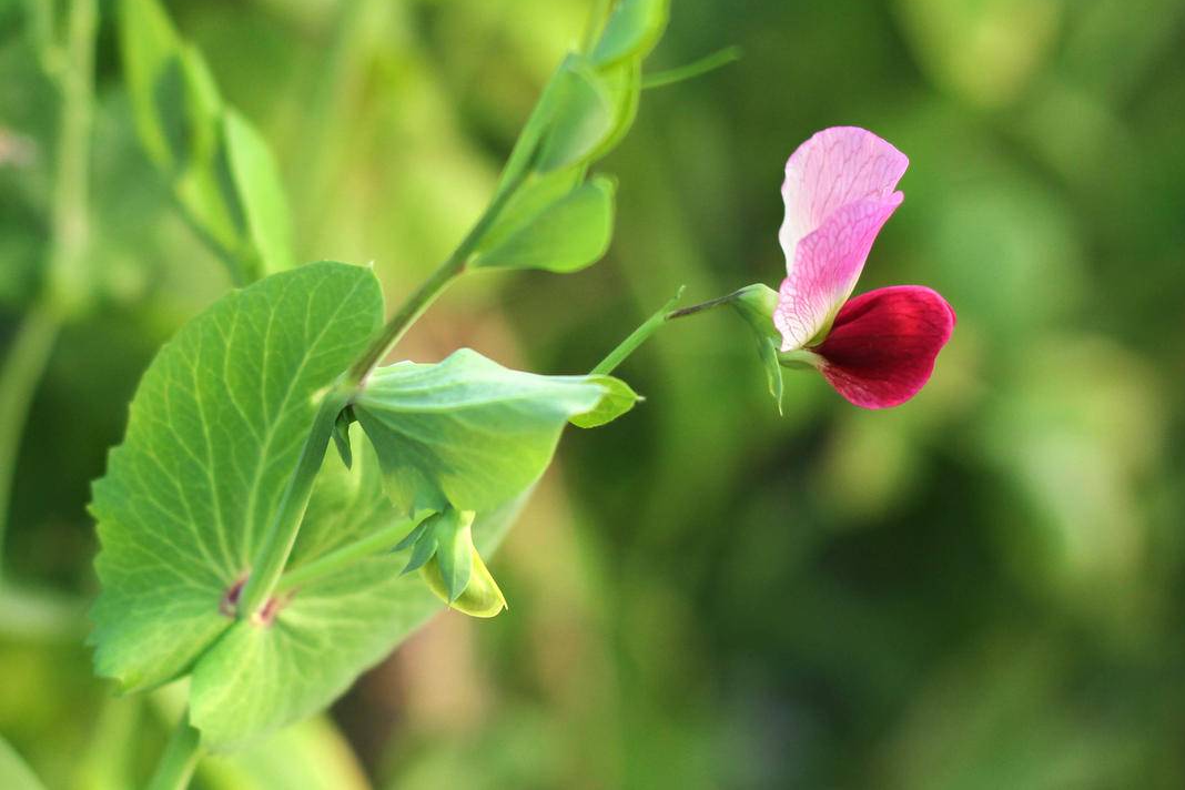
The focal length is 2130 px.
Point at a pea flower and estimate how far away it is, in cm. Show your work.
Pixel: (832, 266)
Endpoints: (823, 131), (878, 408)
Size in the image = sqrt((878 - 823)**2 + (408 - 131)**2) = 282 px
Actual size ~ 2.3 cm
Depth = focal length * actual size / size in the image = 2130 * 2.3 / 282 = 17.4 cm
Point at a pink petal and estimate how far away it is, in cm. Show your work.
Pixel: (829, 270)
Endpoints: (781, 348), (894, 191)
Size in the image = sqrt((894 - 781)**2 + (348 - 191)**2) = 193 px
Actual size ~ 1.5 cm
Depth = focal length * actual size / size in the image = 2130 * 1.5 / 193 = 16.6 cm
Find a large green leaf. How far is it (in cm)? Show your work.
Pixel: (215, 462)
Endpoints: (104, 675), (322, 262)
Size in the image = sqrt((322 - 104)**2 + (675 - 262)**2) = 467 px
Actual size ~ 4.0 cm
Depth = focal length * actual size / size in the image = 2130 * 4.0 / 467 = 18.2 cm
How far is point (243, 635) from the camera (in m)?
0.184
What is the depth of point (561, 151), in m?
0.160
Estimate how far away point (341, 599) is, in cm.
19.1
